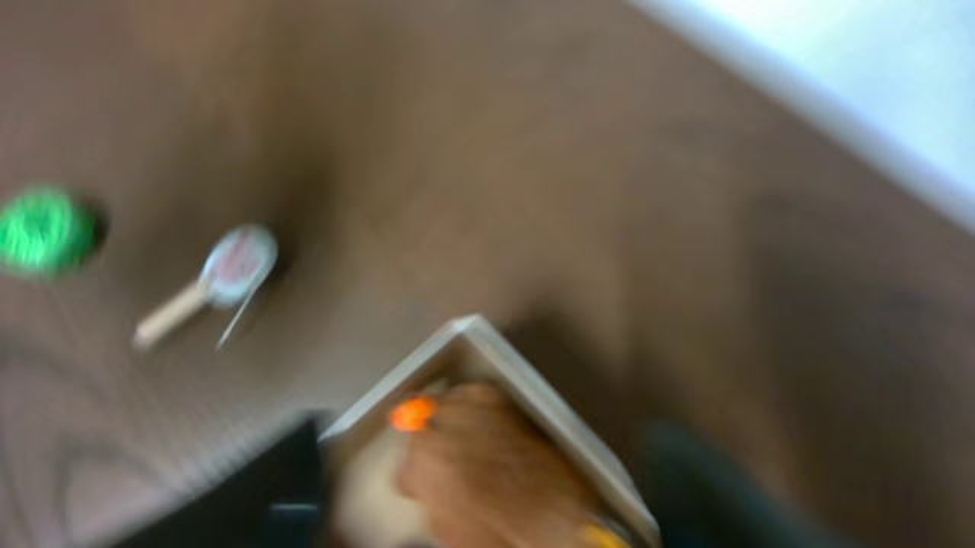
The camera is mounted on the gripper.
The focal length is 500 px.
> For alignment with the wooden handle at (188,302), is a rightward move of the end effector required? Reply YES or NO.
NO
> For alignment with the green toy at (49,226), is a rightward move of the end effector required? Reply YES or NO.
NO
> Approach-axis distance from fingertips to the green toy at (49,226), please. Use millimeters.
242mm
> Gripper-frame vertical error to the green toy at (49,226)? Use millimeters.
39mm down
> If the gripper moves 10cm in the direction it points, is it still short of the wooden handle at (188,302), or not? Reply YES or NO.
YES
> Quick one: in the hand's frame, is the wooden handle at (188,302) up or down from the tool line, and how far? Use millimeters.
82mm down
